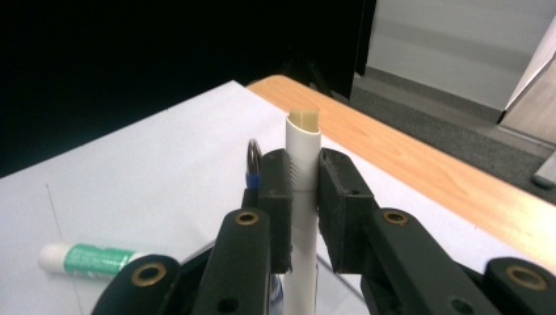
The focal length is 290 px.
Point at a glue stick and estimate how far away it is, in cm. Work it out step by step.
Position in the image: (87, 260)
Edge pixels: (89, 277), (93, 246)
Apparent span = √((93 − 89)² + (277 − 246)²) = 31 px
Actual span ≈ 2.4 cm
Distance from the camera = focal length × actual span ÷ apparent span = 290 × 2.4 ÷ 31 = 22.5 cm
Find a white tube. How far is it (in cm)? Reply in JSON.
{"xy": [303, 236], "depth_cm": 9.6}
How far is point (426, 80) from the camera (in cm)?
153.9
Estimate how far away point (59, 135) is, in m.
0.676
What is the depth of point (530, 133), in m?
1.317
